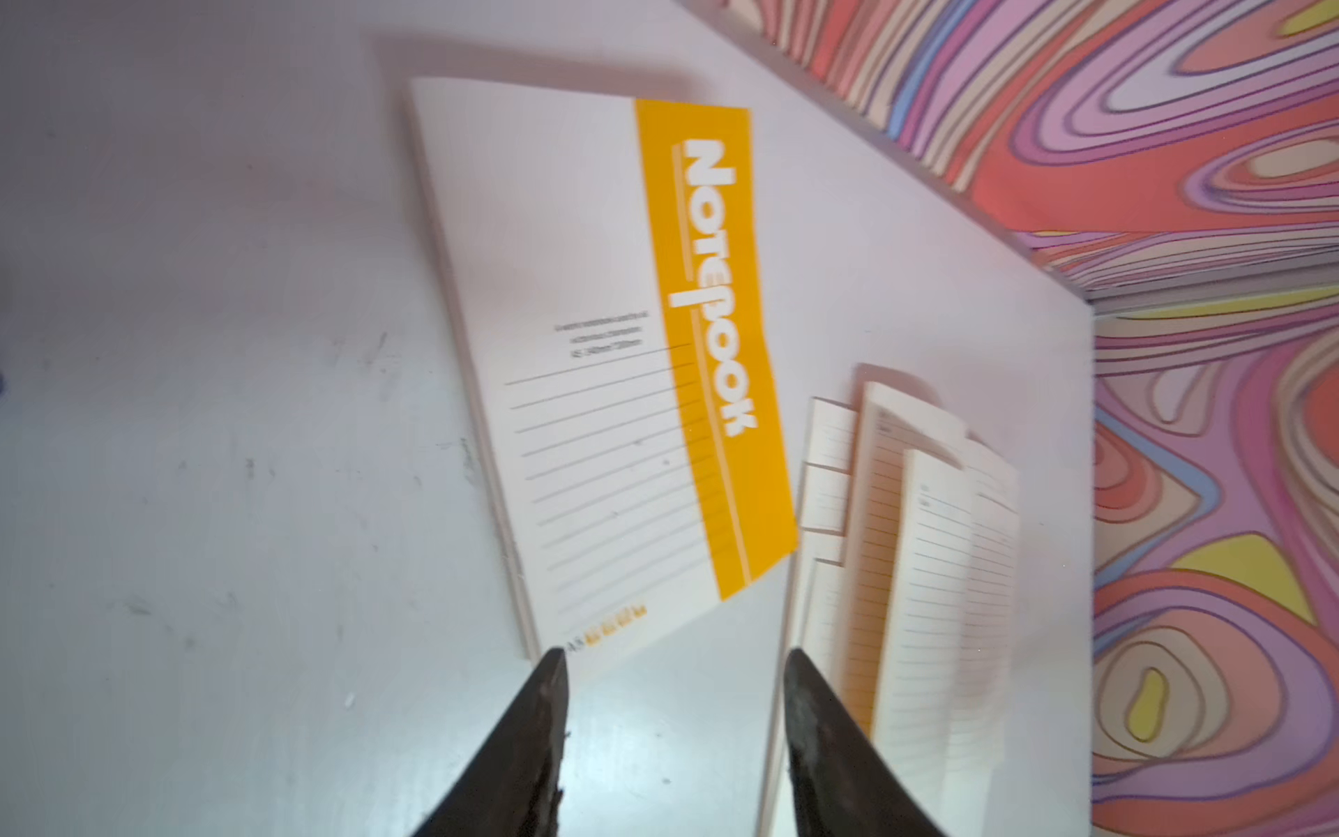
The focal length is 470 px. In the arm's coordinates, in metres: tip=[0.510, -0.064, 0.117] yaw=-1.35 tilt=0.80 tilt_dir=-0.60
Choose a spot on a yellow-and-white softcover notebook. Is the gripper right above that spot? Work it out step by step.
Yellow-and-white softcover notebook: at (593, 196)
Spot straight below the gripper: (510, 564)
Gap right in the picture ≈ 0.030 m
Gap up in the picture ≈ 0.139 m
Picture right, in the arm's axes = (cos(yaw), sin(yaw)) = (cos(-1.35), sin(-1.35)) = (0.219, -0.976)
Picture up, in the arm's axes = (-sin(yaw), cos(yaw)) = (0.976, 0.219)
Move = gap right × picture right + gap up × picture up = 0.030 × (0.219, -0.976) + 0.139 × (0.976, 0.219) = (0.142, 0.001) m
Target = tip + move = (0.510, -0.064) + (0.142, 0.001) = (0.652, -0.063) m
Length of the move = √(0.142² + 0.001²) = 0.142 m
Lined up (within 0.02 m)? 0.142 ≥ 0.02, so no
